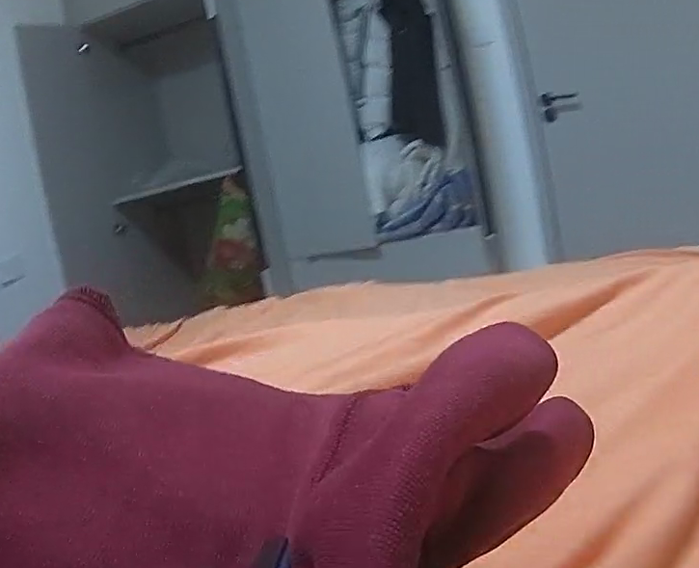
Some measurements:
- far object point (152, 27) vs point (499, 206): point (152, 27)
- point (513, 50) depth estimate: 2.57 meters
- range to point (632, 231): 2.59 meters
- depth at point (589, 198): 2.61 meters
